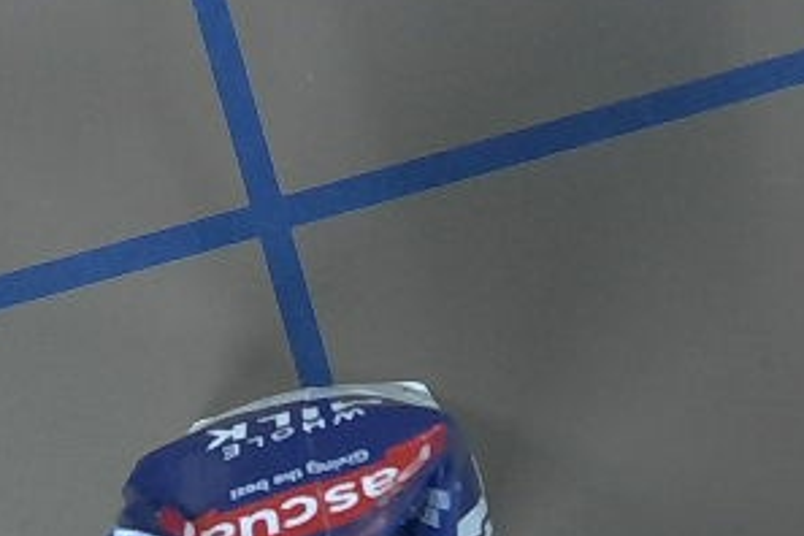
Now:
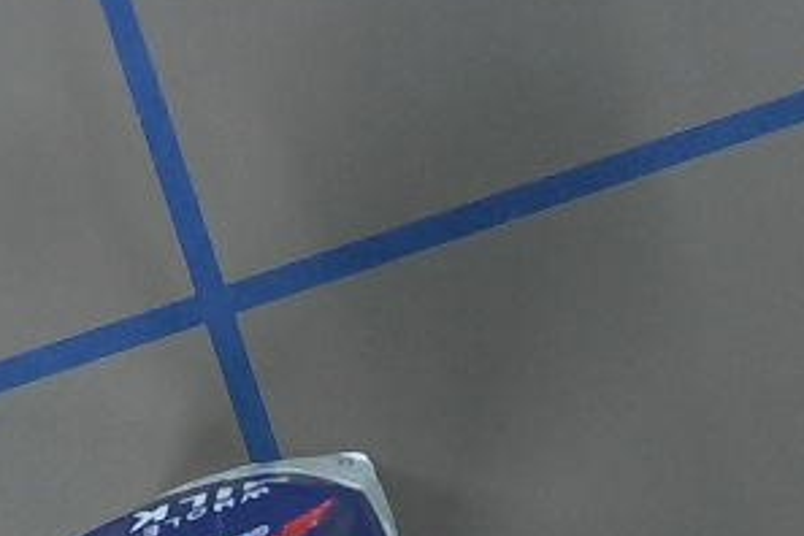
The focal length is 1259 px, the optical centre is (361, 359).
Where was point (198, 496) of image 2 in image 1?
[280, 416]
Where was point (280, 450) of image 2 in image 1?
[332, 376]
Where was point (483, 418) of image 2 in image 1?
[550, 352]
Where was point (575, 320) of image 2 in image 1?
[653, 253]
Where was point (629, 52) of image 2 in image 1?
out of view
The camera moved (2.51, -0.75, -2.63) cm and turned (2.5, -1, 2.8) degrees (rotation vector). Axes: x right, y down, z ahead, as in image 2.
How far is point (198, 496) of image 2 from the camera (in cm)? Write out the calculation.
Same point in image 1: (280, 416)
Lens distortion: small
With the camera's turn undone = (280, 416) rotated by (-2.5, 1, -2.8) degrees = (306, 474)
Shift in x = 306 − 198 = 108 px
Pixels from centre = 306 − 361 = -55 px
Depth = (focal length × move right − pixels from centre × move ahead) / shift = (1259 × 2.51 − (-55) × (-2.63)) / 108 = (3160.09 − 144.65) / 108 = 3015.44 / 108 = 27.9 cm
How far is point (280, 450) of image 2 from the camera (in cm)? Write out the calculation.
Same point in image 1: (332, 376)
Lens distortion: small
With the camera's turn undone = (332, 376) rotated by (-2.5, 1, -2.8) degrees = (356, 432)
Shift in x = 356 − 280 = 76 px
Pixels from centre = 356 − 361 = -5 px
Depth = (focal length × move right − pixels from centre × move ahead) / shift = (1259 × 2.51 − (-5) × (-2.63)) / 76 = (3160.09 − 13.15) / 76 = 3146.94 / 76 = 41.4 cm
